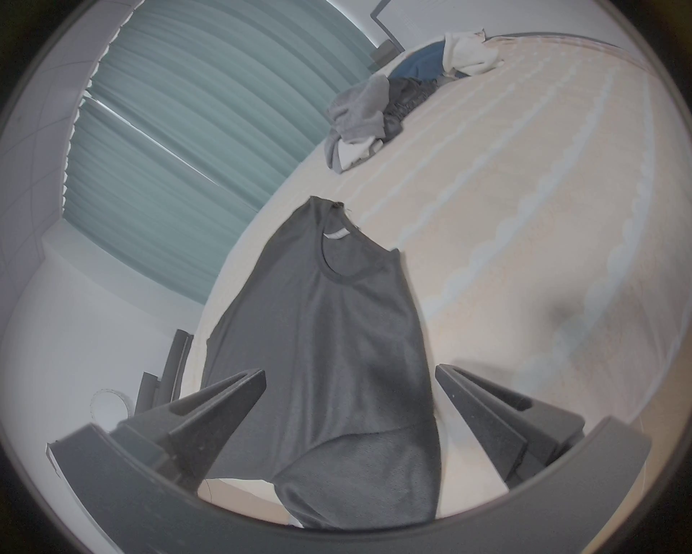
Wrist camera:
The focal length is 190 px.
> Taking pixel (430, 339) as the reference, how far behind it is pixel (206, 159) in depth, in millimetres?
1044 millimeters
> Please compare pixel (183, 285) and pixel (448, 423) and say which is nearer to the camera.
Pixel (448, 423)
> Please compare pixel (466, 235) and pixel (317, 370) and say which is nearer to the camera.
Pixel (466, 235)
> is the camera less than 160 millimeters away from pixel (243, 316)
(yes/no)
No
